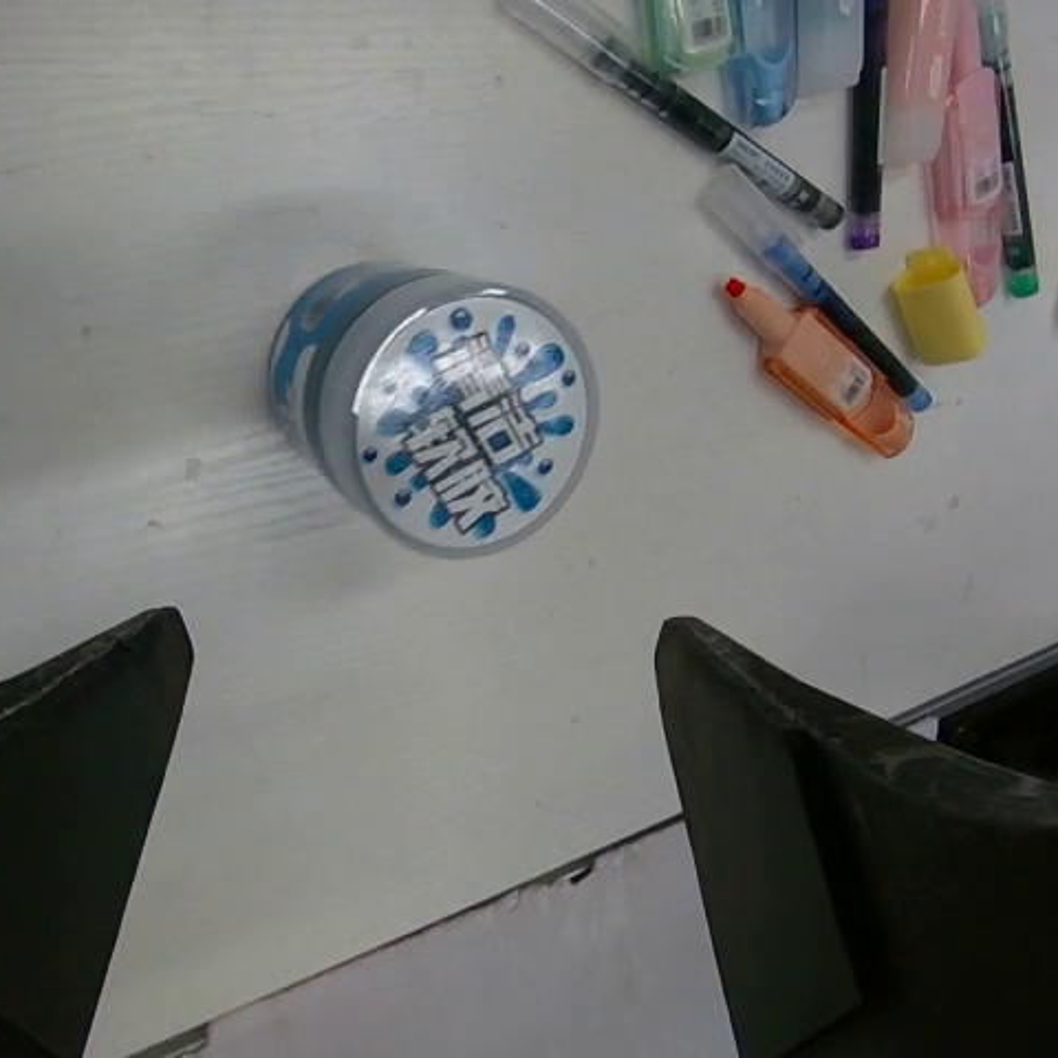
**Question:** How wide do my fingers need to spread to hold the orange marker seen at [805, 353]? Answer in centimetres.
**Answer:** 2.5 centimetres

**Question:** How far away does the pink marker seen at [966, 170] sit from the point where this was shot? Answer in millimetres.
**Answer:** 307 millimetres

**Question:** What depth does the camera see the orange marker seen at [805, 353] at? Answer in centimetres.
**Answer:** 30.5 centimetres

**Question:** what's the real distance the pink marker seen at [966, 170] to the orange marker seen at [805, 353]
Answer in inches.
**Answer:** 3.5 inches

